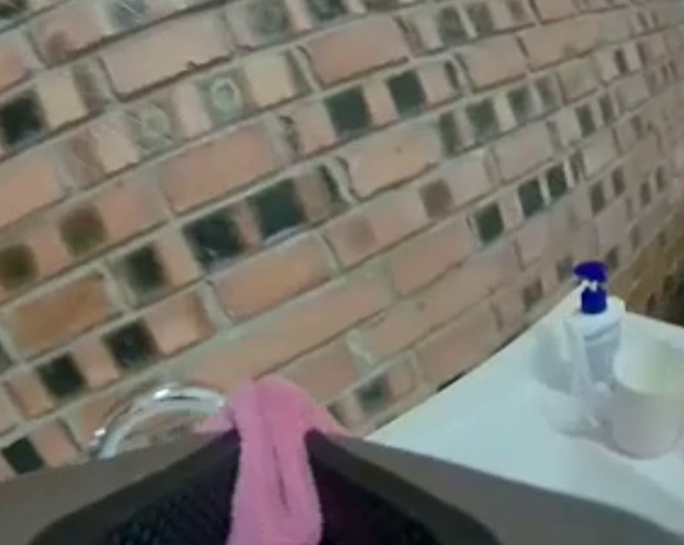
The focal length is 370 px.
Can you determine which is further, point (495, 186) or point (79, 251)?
point (495, 186)

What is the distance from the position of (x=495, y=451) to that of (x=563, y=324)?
21.9 cm

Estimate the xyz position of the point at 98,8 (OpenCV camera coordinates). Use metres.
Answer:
(-0.217, -0.246, 0.243)

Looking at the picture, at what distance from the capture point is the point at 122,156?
28.1 centimetres

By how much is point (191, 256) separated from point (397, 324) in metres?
0.24

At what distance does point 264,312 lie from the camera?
361 mm

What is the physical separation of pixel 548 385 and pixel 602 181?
339mm

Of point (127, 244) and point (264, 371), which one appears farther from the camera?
point (264, 371)

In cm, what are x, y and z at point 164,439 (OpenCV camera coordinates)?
(-18.1, 18.1, 34.3)

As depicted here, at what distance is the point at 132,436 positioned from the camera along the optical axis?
32.9 cm

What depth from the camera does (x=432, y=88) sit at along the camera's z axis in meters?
0.39

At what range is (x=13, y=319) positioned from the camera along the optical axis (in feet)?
0.86

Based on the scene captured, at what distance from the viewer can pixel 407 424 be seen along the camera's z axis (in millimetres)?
449

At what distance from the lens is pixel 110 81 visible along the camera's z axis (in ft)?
0.86

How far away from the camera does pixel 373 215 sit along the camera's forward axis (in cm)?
39.0

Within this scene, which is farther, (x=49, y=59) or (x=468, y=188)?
(x=468, y=188)

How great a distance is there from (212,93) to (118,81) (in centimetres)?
9.0
